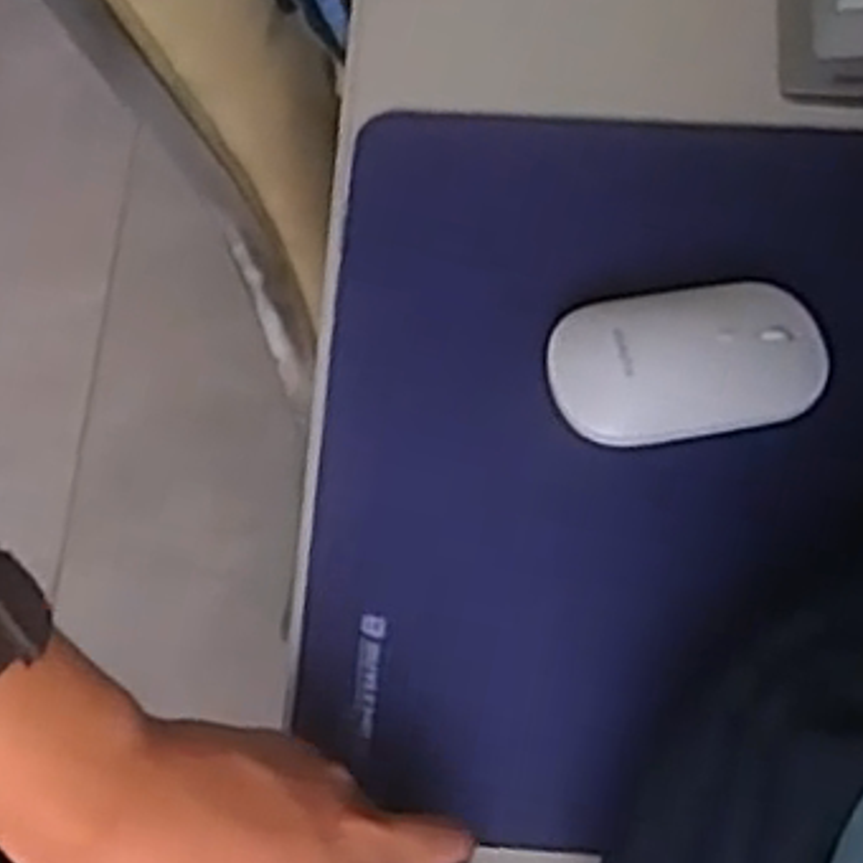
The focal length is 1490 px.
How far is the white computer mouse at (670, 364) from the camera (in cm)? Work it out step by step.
Edge pixels: (547, 387), (827, 342)
Actual span ≈ 11.1 cm
Span in pixels = √((827 - 547)² + (387 - 342)²) = 284 px
Depth = focal length × actual span / span in pixels = 1490 × 11.1 / 284 = 58.2 cm
